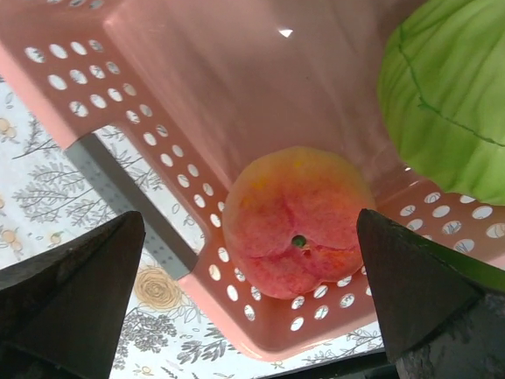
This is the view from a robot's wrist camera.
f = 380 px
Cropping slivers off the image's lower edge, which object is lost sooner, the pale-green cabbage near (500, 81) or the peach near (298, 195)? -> the peach
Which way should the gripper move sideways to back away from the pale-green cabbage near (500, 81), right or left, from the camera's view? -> left
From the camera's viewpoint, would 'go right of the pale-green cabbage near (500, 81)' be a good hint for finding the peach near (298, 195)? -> no
